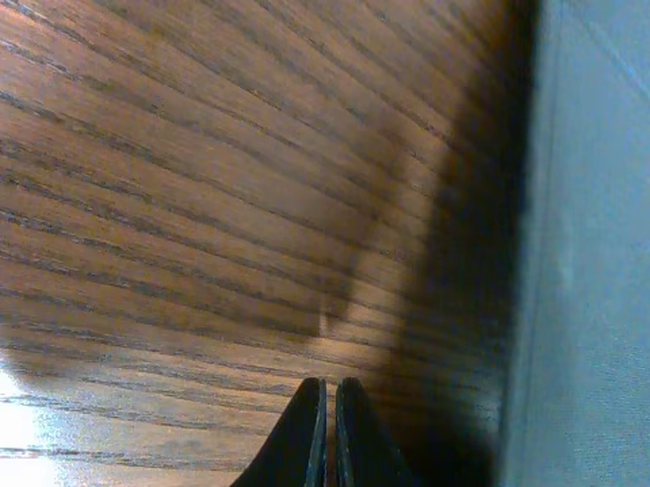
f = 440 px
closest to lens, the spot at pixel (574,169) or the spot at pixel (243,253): the spot at pixel (243,253)
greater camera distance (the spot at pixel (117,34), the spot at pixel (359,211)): the spot at pixel (359,211)
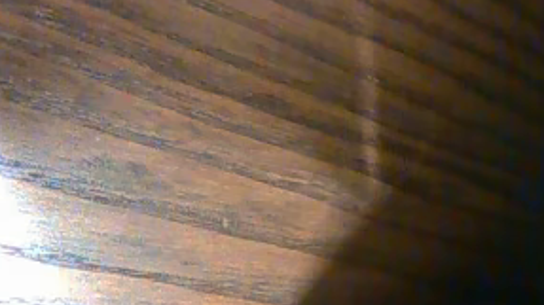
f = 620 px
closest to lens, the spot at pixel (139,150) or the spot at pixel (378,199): the spot at pixel (139,150)
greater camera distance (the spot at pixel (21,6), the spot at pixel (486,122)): the spot at pixel (486,122)
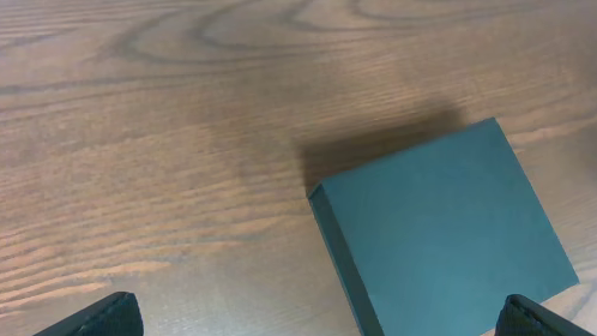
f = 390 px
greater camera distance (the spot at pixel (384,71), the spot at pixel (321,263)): the spot at pixel (384,71)
